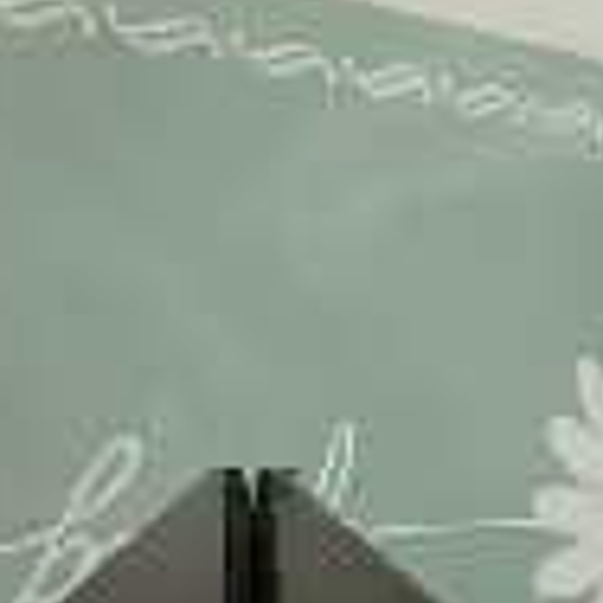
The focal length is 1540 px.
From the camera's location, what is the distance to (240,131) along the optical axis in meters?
0.37

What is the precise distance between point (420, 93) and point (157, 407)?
118mm

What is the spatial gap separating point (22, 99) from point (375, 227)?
10.5 cm

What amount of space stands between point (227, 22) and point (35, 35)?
0.176 feet

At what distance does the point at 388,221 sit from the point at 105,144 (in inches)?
3.43

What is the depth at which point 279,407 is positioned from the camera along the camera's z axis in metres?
0.37

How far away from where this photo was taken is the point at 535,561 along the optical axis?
428 millimetres

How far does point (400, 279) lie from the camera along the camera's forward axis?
40.0cm

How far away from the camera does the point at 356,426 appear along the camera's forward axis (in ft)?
1.27

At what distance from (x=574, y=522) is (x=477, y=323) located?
0.07 m

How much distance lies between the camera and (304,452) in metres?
0.38

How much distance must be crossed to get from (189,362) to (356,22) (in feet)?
0.34

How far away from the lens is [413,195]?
40.4 cm

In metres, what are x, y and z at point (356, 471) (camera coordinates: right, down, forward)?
(0.014, 0.042, 0.386)

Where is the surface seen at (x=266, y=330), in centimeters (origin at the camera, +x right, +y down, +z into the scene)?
(-0.8, 0.7, 37.0)

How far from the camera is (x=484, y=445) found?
1.368ft

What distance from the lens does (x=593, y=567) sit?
1.457 ft

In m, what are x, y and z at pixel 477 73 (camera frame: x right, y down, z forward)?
(0.048, -0.063, 0.423)
